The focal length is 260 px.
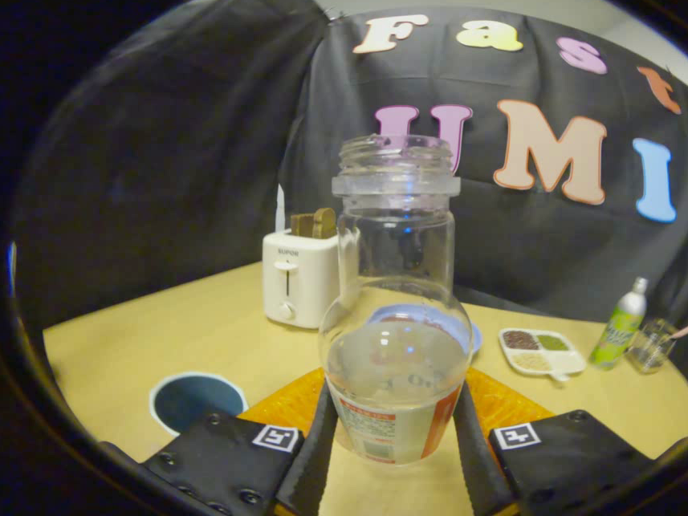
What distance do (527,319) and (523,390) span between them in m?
0.264

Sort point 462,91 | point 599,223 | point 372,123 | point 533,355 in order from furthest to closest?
point 372,123
point 462,91
point 599,223
point 533,355

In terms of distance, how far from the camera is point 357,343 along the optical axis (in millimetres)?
87

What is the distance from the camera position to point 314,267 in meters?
0.419

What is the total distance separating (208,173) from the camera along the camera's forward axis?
2.300 ft

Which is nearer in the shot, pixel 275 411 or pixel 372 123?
pixel 275 411

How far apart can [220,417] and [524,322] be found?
0.569 m

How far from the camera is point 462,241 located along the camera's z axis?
0.705 meters

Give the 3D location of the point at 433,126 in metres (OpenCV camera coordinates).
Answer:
(0.258, -0.481, 0.697)

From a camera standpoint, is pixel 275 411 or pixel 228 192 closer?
pixel 275 411

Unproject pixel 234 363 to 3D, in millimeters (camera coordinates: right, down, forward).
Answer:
(-160, 162, 316)

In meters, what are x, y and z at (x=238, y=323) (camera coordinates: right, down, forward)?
(-0.191, 0.126, 0.423)

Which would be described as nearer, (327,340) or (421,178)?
(421,178)

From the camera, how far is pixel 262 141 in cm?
84.7

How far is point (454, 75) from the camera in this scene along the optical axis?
62.4 cm

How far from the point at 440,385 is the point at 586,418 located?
0.204 ft

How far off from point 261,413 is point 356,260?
0.088 meters

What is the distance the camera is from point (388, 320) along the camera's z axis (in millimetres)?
85

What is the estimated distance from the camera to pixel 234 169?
2.567 feet

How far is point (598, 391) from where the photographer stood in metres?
0.199

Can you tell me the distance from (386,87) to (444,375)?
1.019 metres

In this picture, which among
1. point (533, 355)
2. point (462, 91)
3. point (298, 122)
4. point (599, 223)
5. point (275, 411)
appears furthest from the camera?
point (298, 122)

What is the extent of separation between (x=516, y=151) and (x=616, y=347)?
2.104 feet
